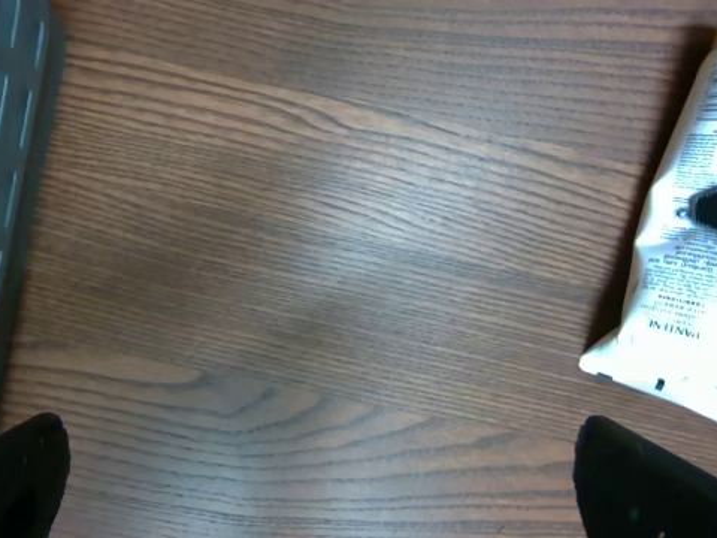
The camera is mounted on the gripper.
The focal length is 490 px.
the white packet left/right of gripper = Right
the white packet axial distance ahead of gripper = 15.3 cm
